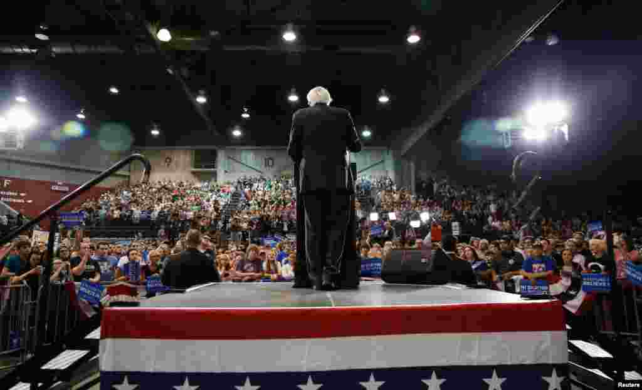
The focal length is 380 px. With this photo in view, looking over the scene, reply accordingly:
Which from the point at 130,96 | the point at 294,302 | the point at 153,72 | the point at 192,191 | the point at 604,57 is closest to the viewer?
the point at 294,302

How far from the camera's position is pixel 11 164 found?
19.3 m

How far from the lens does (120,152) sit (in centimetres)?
2411

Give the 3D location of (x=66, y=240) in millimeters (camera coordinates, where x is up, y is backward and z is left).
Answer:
(-1233, -10320, 6866)

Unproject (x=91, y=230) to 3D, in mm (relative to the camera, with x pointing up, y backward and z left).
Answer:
(-1325, -14461, 8651)

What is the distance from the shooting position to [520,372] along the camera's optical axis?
5.68 ft

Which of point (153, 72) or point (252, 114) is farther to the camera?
point (252, 114)

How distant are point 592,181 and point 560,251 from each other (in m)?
7.21

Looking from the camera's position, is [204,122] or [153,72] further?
[204,122]

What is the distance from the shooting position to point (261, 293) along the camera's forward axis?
2625 mm

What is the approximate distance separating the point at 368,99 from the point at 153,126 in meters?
12.2

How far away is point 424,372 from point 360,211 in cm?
1409

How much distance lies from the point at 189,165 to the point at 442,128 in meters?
16.5

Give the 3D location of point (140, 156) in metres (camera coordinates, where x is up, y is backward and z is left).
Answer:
(0.35, -3.46, 1.63)

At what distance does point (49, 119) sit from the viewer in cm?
2006

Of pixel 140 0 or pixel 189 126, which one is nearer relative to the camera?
pixel 140 0

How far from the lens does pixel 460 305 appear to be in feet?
5.74

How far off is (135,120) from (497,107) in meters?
18.9

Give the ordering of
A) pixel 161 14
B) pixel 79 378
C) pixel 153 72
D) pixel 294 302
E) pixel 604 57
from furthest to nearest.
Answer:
1. pixel 153 72
2. pixel 161 14
3. pixel 604 57
4. pixel 79 378
5. pixel 294 302

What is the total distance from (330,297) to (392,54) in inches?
476

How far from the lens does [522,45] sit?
29.1 feet

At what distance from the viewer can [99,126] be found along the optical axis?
22.7m

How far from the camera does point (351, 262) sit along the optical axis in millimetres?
3061
